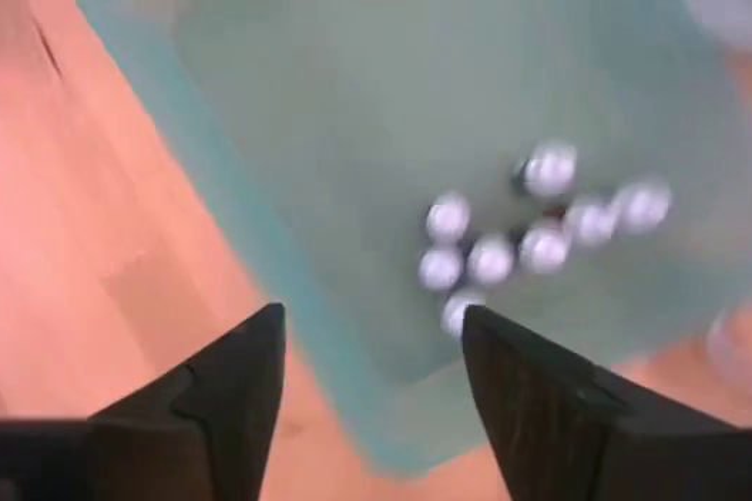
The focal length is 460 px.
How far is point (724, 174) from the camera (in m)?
0.214
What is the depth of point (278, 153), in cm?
23.5
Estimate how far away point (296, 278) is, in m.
0.241
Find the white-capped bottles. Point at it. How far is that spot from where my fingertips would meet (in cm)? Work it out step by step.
Where the fingertips would meet: at (383, 336), depth ~ 10.9 cm
White-capped bottles: at (494, 256), depth ~ 21.6 cm
Forward = object depth - fingertip depth = 21.6 - 10.9 = 10.7 cm
Right of the fingertips ~ 6.3 cm
Down from the fingertips ~ -1.9 cm
Straight-line distance = sqrt(forward**2 + right**2 + down**2) = sqrt(10.7**2 + 6.3**2 + (-1.9)**2) = 12.6 cm
